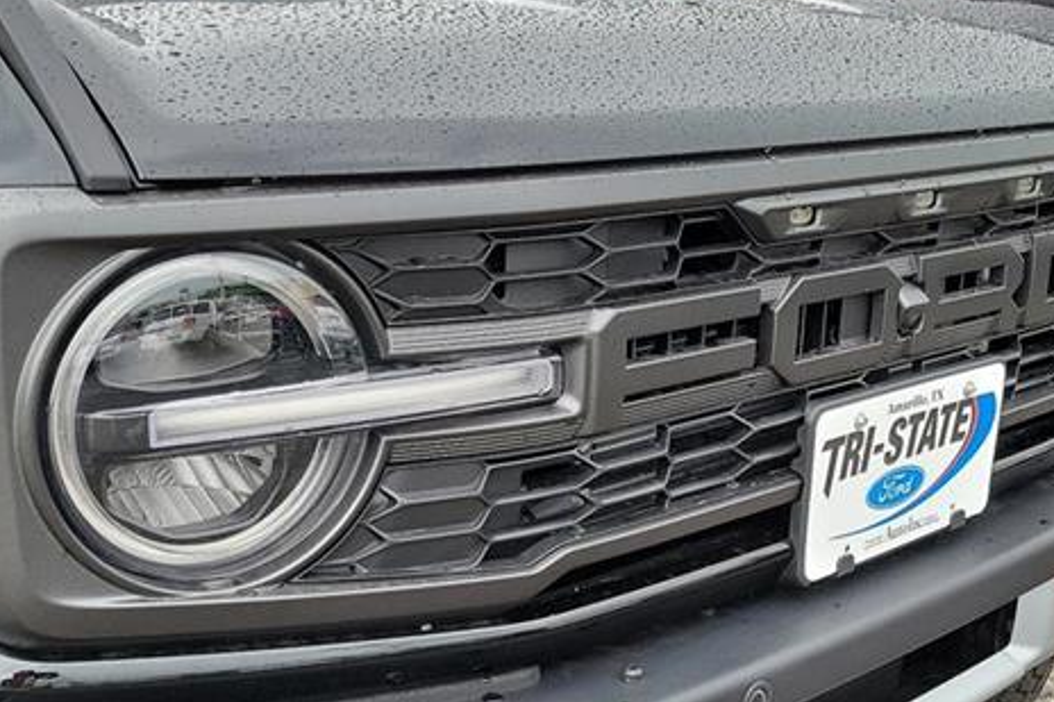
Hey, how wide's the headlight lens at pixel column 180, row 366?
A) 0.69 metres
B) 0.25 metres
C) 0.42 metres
B
